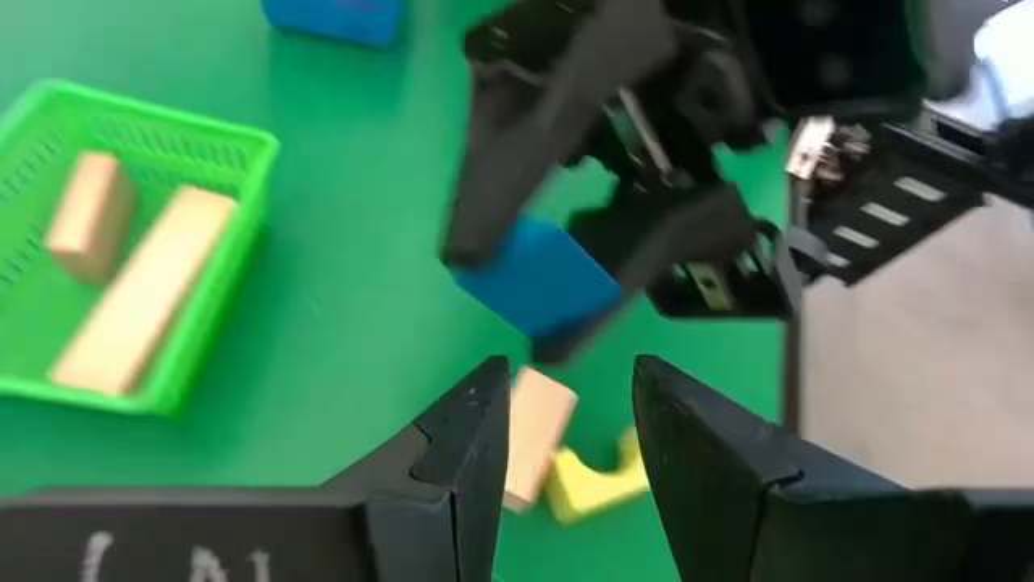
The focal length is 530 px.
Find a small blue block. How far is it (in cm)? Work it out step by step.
Location: (543, 285)
Edges: (503, 317), (576, 244)
Size in the image = √((576 − 503)² + (317 − 244)²) = 103 px
Real size ≈ 2.8 cm
Depth = focal length × real size ÷ size in the image = 530 × 2.8 ÷ 103 = 14.4 cm
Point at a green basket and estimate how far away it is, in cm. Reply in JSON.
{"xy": [178, 147], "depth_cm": 27.8}
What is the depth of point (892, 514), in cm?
4.0
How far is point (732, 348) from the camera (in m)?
0.352
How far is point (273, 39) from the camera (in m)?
0.387
